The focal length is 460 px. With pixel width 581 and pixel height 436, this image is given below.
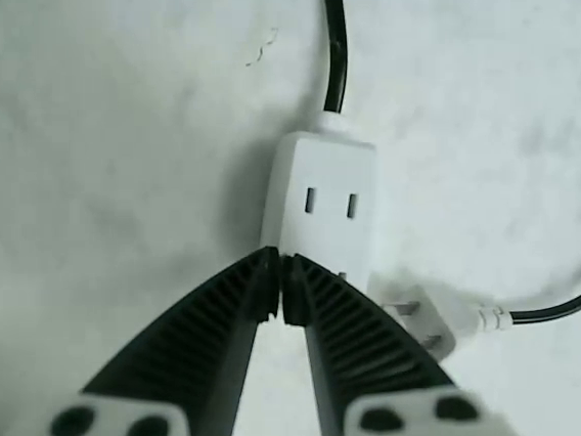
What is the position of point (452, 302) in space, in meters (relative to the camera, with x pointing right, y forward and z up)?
(0.062, 0.179, -0.032)

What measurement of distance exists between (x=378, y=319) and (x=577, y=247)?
0.143m

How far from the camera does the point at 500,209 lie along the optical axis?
18.7 centimetres

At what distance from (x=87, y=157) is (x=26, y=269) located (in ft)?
0.128

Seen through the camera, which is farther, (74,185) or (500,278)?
(500,278)

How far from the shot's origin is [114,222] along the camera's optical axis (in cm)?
14.8

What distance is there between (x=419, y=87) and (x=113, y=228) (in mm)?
117

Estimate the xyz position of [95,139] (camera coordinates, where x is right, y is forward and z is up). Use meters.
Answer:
(-0.059, 0.142, 0.024)

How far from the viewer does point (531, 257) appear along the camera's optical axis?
0.196 meters

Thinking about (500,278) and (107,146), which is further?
(500,278)

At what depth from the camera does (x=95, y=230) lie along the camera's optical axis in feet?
0.483

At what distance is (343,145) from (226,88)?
0.136 feet

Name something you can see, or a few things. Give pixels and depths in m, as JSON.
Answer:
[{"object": "loose white plug", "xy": [431, 319], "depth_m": 0.173}]

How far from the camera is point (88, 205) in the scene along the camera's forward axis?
0.476ft

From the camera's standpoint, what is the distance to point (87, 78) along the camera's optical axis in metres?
0.138

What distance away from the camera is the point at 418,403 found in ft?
0.265

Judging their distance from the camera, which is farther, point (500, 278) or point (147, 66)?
point (500, 278)

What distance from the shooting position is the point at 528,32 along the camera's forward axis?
0.577 ft
